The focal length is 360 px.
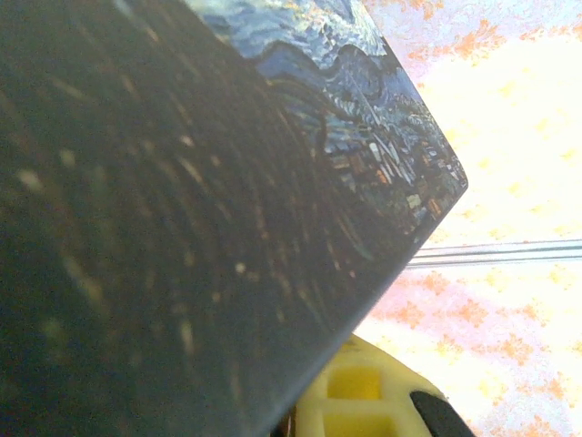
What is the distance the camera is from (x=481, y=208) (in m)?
0.678

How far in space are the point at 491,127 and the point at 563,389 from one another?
1.616 ft

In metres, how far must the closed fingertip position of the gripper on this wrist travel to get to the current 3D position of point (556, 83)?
0.545

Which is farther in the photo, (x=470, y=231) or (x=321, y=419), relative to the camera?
(x=470, y=231)

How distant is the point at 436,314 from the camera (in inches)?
29.62

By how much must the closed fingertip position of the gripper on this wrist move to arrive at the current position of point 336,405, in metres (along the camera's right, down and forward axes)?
(0.007, -0.003, -0.034)

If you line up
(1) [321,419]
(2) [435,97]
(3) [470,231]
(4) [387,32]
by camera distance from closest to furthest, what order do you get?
(1) [321,419] → (4) [387,32] → (2) [435,97] → (3) [470,231]

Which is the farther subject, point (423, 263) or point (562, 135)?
point (423, 263)

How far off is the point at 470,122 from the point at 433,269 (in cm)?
39.1

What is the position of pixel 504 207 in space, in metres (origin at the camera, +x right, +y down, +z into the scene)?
(0.411, -0.023, 0.671)

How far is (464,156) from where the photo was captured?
57.2 centimetres

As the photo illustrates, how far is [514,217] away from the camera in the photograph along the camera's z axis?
0.692 m

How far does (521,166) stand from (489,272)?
28.5 cm

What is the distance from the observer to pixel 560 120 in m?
0.504

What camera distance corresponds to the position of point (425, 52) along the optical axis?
0.432m

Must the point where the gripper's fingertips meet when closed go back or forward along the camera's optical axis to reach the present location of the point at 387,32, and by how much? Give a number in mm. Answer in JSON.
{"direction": "forward", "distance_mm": 321}

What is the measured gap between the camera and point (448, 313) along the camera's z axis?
2.450 feet

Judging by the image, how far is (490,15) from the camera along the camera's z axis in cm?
39.3

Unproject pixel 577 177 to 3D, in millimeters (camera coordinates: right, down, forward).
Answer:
(489, -69, 595)

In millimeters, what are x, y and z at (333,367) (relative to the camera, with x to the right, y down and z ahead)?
(9, 30, 71)

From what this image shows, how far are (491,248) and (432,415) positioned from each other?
830 mm

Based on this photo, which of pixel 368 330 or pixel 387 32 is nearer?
pixel 387 32

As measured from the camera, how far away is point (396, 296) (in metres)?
0.792

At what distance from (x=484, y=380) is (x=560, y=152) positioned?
1.398 ft

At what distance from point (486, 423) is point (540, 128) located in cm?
50.8

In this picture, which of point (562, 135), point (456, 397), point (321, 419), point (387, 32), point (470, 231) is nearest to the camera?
point (321, 419)

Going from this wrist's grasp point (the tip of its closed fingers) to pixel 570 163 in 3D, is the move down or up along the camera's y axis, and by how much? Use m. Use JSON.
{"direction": "up", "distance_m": 0.124}
